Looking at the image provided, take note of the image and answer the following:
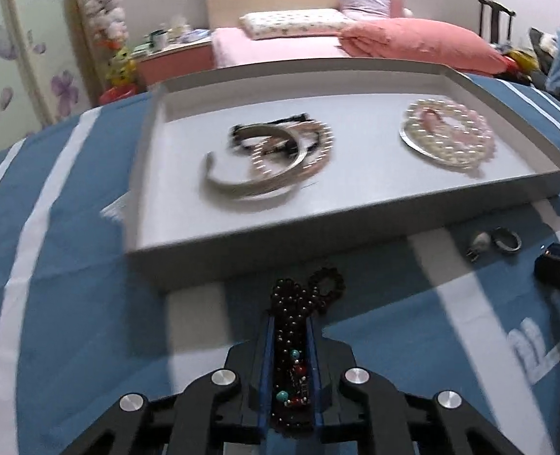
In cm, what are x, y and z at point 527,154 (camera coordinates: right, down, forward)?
(23.1, -7.4, 20.6)

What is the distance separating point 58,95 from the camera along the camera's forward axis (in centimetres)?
114.7

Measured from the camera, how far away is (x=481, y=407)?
9.1cm

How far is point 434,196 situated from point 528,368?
10.3 centimetres

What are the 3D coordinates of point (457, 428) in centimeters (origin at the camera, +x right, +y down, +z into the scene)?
(4.0, 4.5, 4.8)

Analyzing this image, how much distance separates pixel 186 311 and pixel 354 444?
0.093m

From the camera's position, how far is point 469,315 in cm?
12.2

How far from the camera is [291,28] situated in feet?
4.738

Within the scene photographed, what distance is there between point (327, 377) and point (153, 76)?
76.94 inches

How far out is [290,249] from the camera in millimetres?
133

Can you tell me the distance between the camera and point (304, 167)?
0.613ft

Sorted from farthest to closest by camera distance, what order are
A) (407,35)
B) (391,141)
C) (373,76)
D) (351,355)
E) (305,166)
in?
(407,35) > (373,76) > (391,141) > (305,166) > (351,355)

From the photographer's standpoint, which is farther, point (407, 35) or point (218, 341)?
point (407, 35)

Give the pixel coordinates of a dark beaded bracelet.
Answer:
[297, 312]

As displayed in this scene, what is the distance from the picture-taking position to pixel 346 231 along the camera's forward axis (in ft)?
0.439

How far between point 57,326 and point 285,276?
0.417 ft

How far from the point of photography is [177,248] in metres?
0.114

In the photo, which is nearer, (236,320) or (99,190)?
(236,320)
